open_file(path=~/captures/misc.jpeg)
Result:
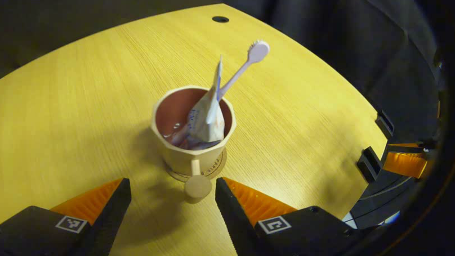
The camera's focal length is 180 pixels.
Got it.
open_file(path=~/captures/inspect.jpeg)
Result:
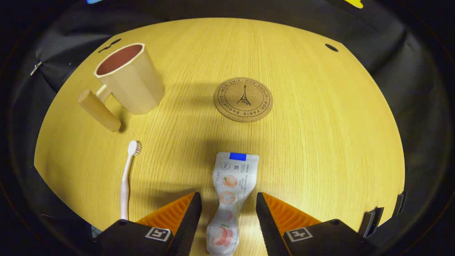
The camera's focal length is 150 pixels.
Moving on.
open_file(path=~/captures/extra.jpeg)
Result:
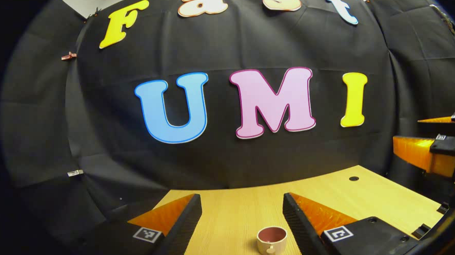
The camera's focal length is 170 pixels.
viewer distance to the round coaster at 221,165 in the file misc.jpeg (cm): 24.6
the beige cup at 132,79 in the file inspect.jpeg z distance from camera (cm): 15.9
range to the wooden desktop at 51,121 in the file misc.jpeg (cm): 20.3
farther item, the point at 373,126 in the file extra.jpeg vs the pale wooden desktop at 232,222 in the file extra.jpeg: point at 373,126 in the file extra.jpeg
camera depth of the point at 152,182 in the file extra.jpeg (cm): 74.1
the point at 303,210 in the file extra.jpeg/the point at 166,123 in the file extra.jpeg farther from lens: point at 166,123 in the file extra.jpeg
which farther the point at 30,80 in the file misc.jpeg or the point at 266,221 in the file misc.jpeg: point at 30,80 in the file misc.jpeg
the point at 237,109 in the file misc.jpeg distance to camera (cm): 29.8
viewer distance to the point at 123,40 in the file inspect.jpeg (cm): 42.3
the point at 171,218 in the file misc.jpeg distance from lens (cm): 19.7
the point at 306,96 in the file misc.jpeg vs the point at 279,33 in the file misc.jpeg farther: point at 279,33 in the file misc.jpeg
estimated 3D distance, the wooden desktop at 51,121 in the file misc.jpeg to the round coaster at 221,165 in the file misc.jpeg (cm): 30.1
